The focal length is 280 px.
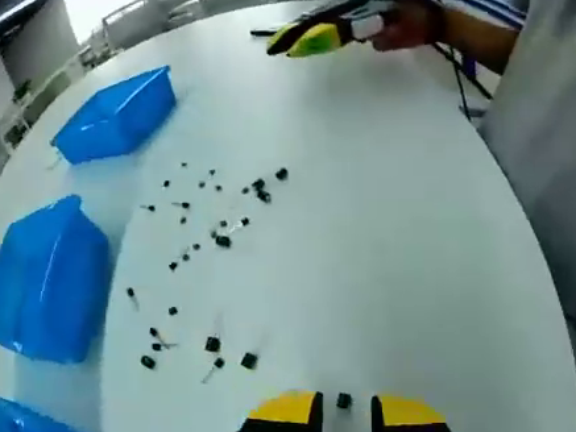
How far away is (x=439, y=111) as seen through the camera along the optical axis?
0.25 m

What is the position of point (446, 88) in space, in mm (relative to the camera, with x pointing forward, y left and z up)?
(284, -186, 173)

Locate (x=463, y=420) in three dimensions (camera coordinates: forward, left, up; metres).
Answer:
(0.095, -0.091, -0.107)

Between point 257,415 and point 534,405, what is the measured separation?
16.4cm

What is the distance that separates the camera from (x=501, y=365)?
107mm

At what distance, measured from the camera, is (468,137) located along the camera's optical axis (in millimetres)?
223

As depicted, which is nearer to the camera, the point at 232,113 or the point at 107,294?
the point at 107,294

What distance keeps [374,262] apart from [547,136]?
0.19 m

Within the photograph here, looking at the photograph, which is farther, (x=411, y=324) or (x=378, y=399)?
(x=411, y=324)

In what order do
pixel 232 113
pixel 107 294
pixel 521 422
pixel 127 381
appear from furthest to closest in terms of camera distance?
pixel 232 113 > pixel 107 294 > pixel 127 381 > pixel 521 422

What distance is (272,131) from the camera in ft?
0.83

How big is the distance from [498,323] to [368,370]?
8.9cm

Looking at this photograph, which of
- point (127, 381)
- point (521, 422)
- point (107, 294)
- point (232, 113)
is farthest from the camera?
point (232, 113)

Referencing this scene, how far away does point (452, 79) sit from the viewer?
302mm

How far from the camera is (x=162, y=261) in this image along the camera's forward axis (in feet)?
0.61

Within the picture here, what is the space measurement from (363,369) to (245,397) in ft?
0.22

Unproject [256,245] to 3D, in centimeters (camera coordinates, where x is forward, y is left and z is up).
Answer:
(17.9, 2.1, -1.9)

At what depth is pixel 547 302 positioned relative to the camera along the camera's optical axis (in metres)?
0.12

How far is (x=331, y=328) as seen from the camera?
140 mm

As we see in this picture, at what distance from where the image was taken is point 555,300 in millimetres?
120

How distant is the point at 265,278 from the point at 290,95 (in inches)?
8.43

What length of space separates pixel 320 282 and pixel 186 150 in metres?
0.19
